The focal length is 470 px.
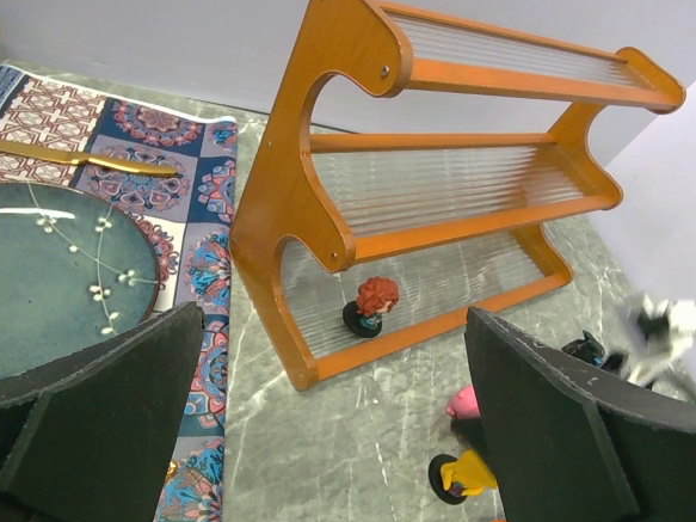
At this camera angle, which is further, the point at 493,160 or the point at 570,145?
the point at 570,145

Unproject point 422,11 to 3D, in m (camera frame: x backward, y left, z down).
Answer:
(-0.377, -0.060, -0.203)

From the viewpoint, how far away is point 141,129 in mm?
582

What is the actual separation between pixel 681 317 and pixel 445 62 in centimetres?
23.3

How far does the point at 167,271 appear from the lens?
1.549ft

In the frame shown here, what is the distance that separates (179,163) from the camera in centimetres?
57.2

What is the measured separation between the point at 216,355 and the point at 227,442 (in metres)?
0.080

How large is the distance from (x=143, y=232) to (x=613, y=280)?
77.4 cm

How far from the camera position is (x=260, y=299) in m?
0.480

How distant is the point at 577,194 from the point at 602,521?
2.047 feet

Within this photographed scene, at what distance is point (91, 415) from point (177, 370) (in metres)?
0.041

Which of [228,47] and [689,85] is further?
[689,85]

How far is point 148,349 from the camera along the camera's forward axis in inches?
4.34

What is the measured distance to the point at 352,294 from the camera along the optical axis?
1.825 feet

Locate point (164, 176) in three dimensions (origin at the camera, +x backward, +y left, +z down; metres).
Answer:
(-0.548, 0.216, -0.100)

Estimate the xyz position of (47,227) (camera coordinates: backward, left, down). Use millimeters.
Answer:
(-437, 283, -31)

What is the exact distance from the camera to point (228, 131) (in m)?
0.639

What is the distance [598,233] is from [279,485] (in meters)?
0.844

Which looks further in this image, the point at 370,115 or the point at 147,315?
the point at 370,115

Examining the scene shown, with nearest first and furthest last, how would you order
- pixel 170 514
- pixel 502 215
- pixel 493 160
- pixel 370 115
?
1. pixel 170 514
2. pixel 502 215
3. pixel 493 160
4. pixel 370 115

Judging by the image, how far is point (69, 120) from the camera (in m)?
0.545

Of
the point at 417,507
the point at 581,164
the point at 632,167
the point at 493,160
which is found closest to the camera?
the point at 417,507

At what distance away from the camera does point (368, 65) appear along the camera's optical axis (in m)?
0.298
